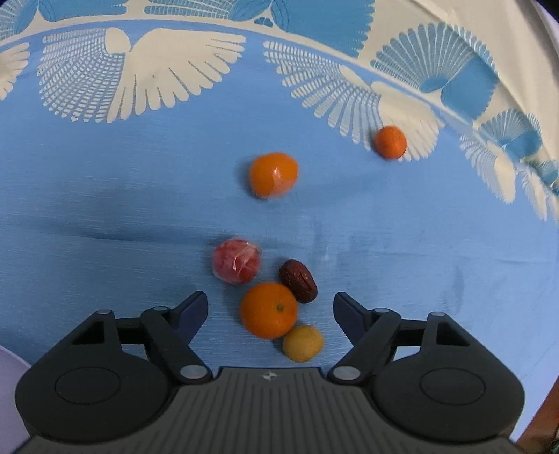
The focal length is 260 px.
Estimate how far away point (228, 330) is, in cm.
16.7
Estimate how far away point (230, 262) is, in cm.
16.2
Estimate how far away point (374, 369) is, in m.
0.062
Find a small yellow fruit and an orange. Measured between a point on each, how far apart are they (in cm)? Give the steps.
Small yellow fruit: pixel (303, 342), depth ≈ 16.1 cm
Orange: pixel (268, 306), depth ≈ 15.2 cm
Offset in the image plane ≈ 3.7 cm
Depth offset = 16.1 - 15.2 = 0.9 cm
Total distance = √(offset in the image plane² + depth offset²) = √(3.7² + 0.9²) = 3.8 cm
